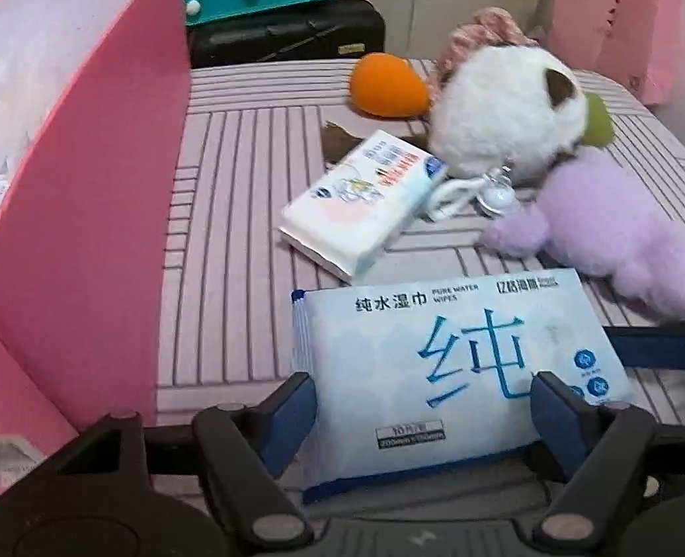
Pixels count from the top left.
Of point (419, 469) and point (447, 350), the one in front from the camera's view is point (419, 469).
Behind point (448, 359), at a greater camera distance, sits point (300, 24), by 578mm.
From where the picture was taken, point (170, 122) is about 249mm away.
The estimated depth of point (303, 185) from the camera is 255mm.
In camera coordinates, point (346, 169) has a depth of 227mm.
